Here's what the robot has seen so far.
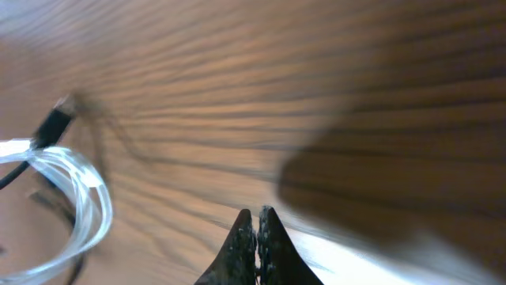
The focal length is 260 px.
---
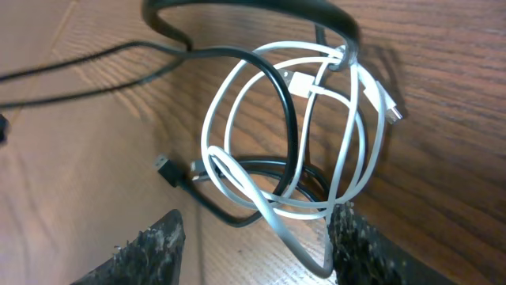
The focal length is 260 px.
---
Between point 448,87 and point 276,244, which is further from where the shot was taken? point 276,244
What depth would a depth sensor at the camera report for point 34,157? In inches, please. 16.8
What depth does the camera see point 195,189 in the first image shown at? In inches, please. 5.3
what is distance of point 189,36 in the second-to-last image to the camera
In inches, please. 5.0
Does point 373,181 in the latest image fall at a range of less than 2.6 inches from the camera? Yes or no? No.
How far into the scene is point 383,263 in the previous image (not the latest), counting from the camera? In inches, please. 3.4
